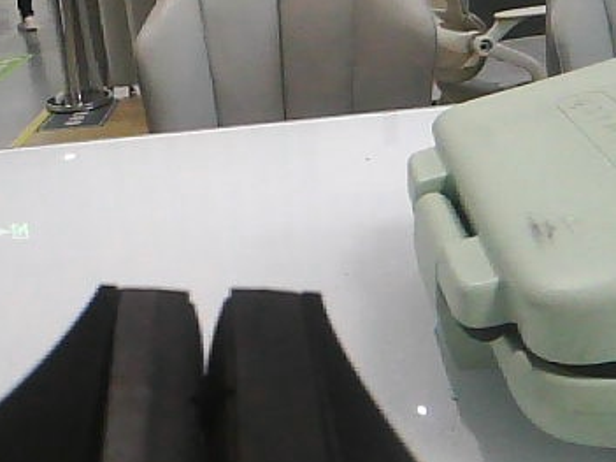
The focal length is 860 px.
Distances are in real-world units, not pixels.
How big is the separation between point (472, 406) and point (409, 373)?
0.042 m

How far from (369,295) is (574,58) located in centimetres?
83.5

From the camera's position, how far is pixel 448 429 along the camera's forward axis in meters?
0.436

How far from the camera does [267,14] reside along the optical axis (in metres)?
1.432

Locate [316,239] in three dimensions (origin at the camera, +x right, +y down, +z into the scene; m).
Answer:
(0.006, 0.006, 0.646)

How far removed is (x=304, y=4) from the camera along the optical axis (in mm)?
1420

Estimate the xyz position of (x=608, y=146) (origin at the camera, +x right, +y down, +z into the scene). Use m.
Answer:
(0.148, -0.043, 0.449)

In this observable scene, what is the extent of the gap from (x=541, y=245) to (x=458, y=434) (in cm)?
10.5

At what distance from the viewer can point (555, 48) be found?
4.160 feet

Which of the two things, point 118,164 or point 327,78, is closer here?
point 118,164

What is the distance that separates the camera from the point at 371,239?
0.639 meters

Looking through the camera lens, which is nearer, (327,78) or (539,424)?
(539,424)

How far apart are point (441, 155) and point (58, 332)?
263 millimetres

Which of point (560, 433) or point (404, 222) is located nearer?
point (560, 433)

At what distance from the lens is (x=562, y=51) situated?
4.148 ft

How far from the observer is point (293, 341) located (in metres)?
0.109

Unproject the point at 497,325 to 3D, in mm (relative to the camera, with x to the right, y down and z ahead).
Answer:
(81, 40, 393)

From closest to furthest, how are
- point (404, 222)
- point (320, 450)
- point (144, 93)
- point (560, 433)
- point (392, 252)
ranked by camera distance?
1. point (320, 450)
2. point (560, 433)
3. point (392, 252)
4. point (404, 222)
5. point (144, 93)

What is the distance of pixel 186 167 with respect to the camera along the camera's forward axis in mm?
819

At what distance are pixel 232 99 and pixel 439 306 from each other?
1045mm

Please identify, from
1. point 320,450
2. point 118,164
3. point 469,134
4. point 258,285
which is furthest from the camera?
point 118,164

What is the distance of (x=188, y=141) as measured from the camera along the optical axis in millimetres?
894

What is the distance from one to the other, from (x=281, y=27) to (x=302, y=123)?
1.893 feet
